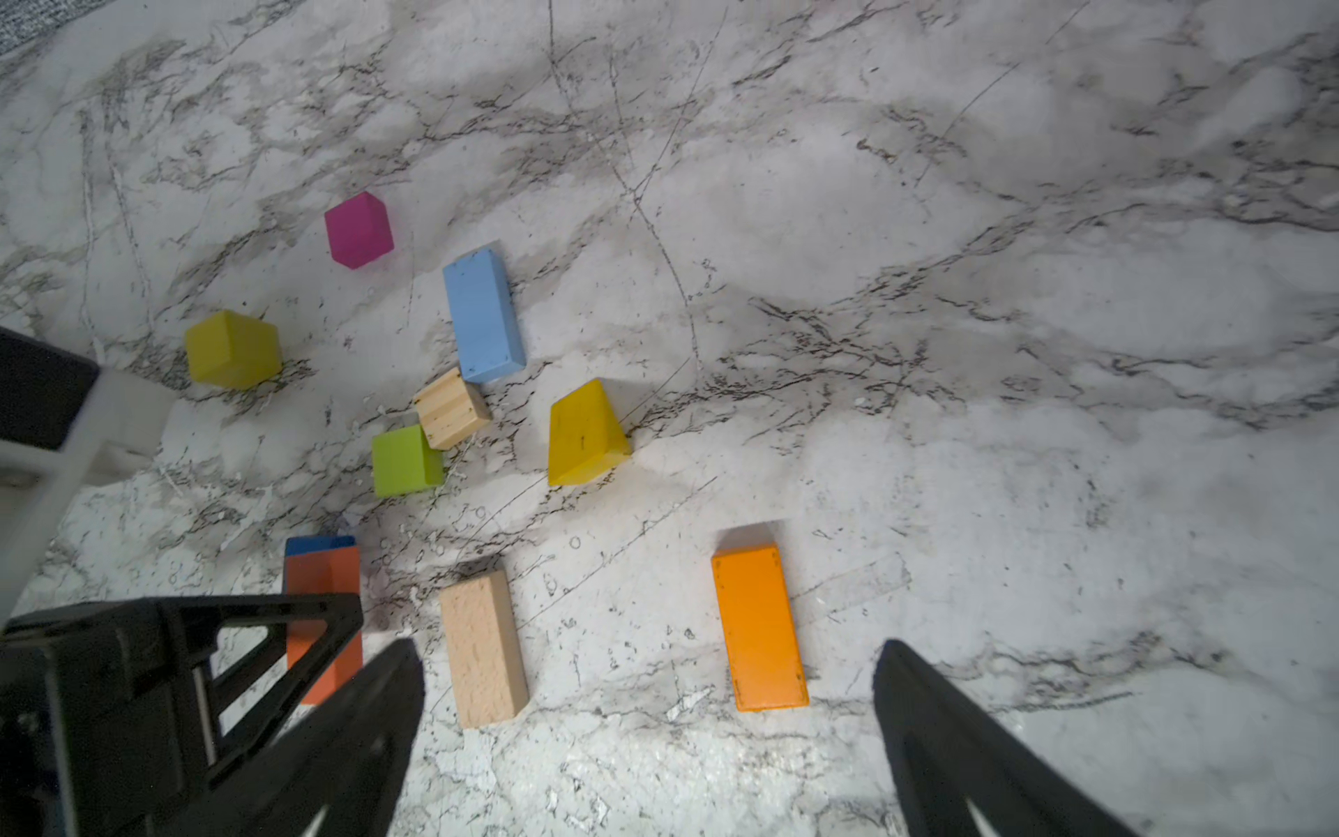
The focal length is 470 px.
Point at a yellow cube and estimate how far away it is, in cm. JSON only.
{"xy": [234, 358], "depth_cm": 25.6}
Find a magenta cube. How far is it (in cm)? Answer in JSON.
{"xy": [356, 222], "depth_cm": 26.5}
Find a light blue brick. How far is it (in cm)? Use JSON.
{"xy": [476, 277], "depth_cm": 24.3}
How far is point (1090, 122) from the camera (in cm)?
19.9
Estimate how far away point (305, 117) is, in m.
0.305
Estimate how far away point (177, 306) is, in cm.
31.0
